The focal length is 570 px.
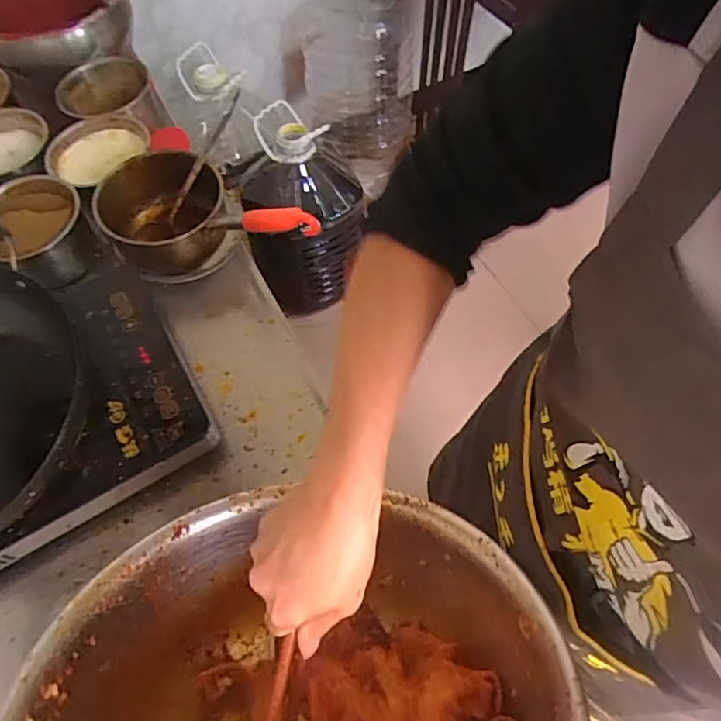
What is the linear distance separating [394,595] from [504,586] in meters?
0.16

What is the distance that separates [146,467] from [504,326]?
0.89 m

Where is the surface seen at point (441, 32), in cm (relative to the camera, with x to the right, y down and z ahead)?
(21.6, -87.6, 148.6)

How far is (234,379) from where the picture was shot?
0.77 meters

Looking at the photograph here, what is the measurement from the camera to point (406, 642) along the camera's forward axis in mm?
567

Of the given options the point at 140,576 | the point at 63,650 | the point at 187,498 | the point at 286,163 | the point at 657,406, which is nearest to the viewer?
the point at 657,406

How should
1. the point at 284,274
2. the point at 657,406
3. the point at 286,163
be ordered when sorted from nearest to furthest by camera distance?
the point at 657,406 → the point at 286,163 → the point at 284,274

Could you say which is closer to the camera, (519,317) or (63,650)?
(63,650)

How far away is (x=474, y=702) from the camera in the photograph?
482mm

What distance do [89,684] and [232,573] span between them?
151mm

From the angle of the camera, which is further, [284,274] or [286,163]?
[284,274]

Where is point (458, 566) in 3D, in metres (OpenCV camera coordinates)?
(0.089, 0.186, 0.526)

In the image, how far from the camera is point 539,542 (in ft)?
1.48

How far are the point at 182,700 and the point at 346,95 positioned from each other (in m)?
1.59

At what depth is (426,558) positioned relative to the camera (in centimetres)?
55.5

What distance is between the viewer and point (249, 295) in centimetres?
83.9

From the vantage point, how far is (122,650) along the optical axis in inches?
20.13

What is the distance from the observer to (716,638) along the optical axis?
0.27 metres

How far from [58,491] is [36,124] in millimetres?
683

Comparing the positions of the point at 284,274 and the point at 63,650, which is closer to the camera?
the point at 63,650

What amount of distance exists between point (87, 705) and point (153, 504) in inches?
9.78

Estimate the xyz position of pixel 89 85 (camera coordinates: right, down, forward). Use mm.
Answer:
(-499, -507, 1029)

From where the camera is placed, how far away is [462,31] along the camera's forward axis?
4.636 feet
